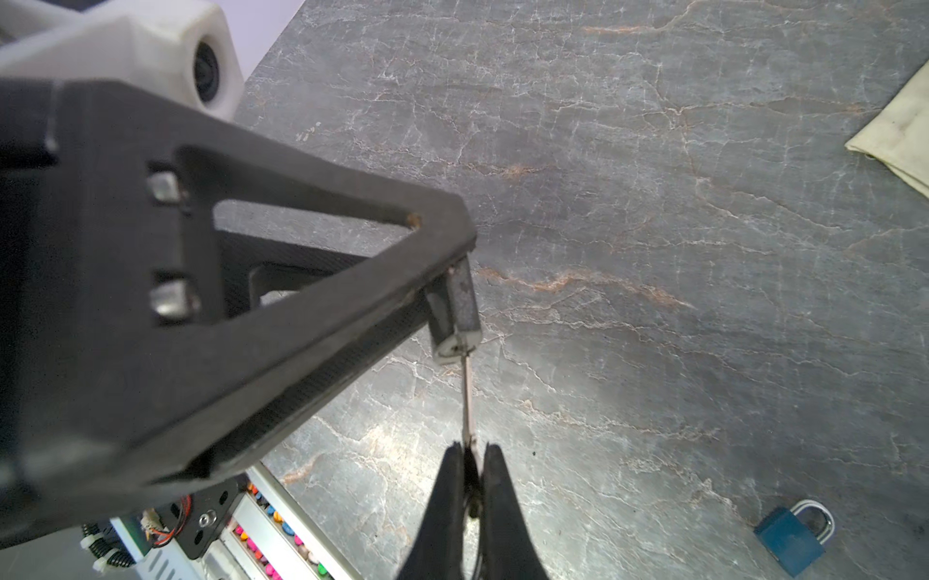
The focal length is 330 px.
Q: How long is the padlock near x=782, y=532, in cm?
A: I'd guess 4.5 cm.
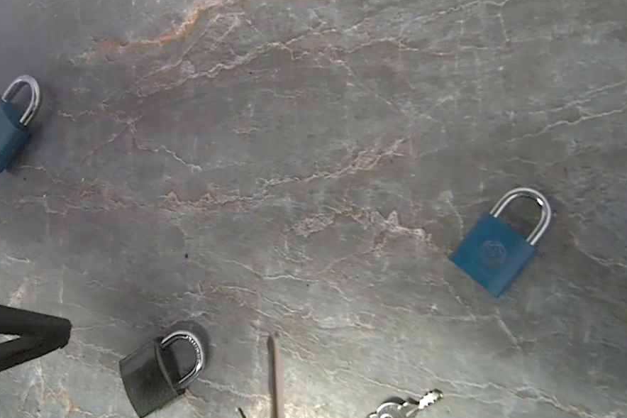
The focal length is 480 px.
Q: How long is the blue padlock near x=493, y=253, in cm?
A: I'd guess 4.3 cm.
